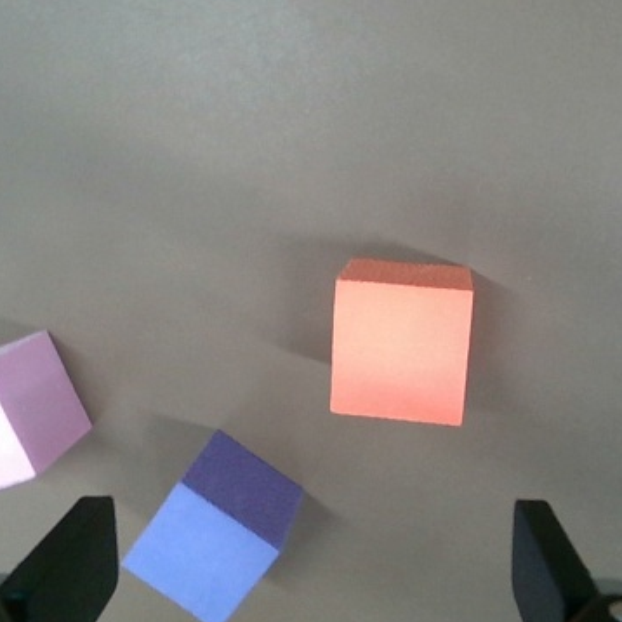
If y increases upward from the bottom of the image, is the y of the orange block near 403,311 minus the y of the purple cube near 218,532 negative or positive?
positive
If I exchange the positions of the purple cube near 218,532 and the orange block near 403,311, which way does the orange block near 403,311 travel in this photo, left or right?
left
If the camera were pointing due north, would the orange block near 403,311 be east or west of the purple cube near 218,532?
east
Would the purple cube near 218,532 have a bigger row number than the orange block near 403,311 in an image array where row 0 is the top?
yes
